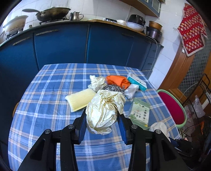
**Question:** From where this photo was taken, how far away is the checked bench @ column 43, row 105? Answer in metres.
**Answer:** 0.192 m

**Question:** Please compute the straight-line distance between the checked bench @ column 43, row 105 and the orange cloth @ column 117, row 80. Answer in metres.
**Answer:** 0.250 m

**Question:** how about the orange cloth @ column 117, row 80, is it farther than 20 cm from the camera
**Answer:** yes

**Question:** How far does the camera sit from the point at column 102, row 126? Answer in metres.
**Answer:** 0.090 m

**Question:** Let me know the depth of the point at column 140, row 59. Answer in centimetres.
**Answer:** 92.2 cm

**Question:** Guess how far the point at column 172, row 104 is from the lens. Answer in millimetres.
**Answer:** 368 mm

